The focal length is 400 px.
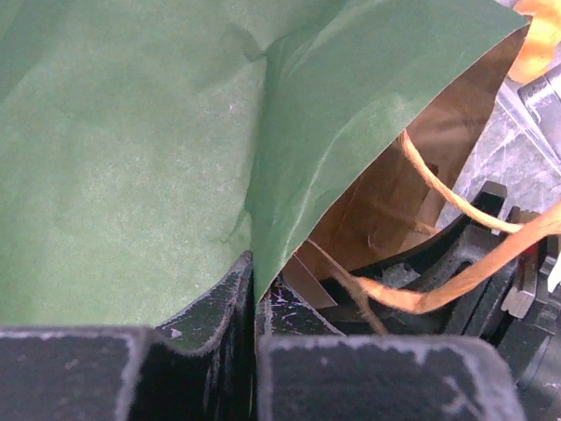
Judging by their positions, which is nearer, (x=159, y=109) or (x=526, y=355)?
(x=526, y=355)

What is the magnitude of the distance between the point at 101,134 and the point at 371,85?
0.153 meters

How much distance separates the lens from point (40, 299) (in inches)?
8.08

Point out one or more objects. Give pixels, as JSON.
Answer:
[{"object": "cord handle", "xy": [498, 261]}]

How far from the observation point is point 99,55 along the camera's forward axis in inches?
8.49

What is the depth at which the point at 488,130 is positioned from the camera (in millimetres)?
335

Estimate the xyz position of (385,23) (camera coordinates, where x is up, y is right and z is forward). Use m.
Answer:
(0.064, 0.036, 0.138)

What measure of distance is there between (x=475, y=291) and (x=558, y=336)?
0.110ft

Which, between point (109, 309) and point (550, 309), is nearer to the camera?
point (550, 309)

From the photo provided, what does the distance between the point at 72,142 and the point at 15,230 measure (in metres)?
0.056

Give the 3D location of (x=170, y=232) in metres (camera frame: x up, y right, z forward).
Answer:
(-0.011, -0.056, 0.202)

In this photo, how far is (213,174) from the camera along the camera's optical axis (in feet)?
0.662

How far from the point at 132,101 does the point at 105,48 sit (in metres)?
0.034

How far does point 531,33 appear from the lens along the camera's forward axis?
31.6 centimetres

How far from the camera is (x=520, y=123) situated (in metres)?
0.341

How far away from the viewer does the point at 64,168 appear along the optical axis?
0.212m

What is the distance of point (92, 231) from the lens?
0.683ft

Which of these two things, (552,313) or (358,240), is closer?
(552,313)
